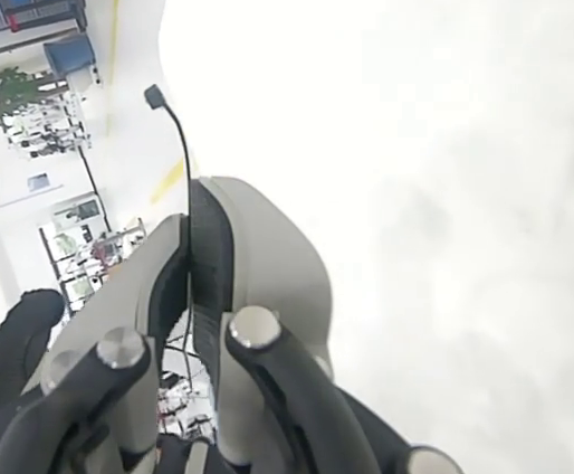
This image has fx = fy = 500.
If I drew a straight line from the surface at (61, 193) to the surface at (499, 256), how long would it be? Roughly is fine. 641 cm
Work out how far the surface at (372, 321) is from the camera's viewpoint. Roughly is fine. 37 cm
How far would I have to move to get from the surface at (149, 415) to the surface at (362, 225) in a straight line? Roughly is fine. 26 cm
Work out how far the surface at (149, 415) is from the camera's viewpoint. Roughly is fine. 9 cm
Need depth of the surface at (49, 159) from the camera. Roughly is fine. 574 cm
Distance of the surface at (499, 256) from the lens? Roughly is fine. 24 cm
